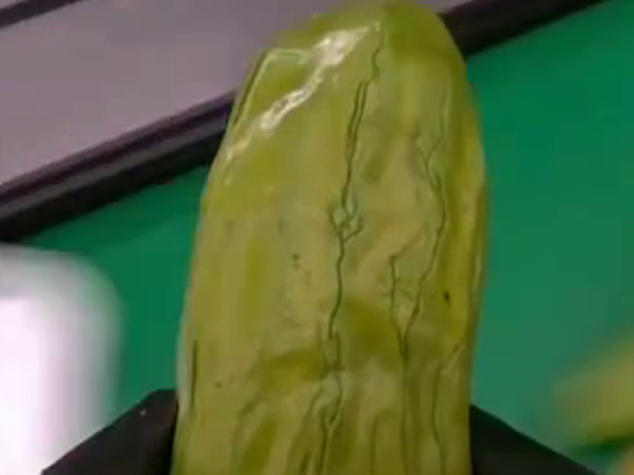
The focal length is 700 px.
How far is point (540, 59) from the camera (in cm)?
39.7
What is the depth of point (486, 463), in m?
0.08
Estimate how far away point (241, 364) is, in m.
0.08
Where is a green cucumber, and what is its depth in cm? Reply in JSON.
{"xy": [327, 319], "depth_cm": 7.8}
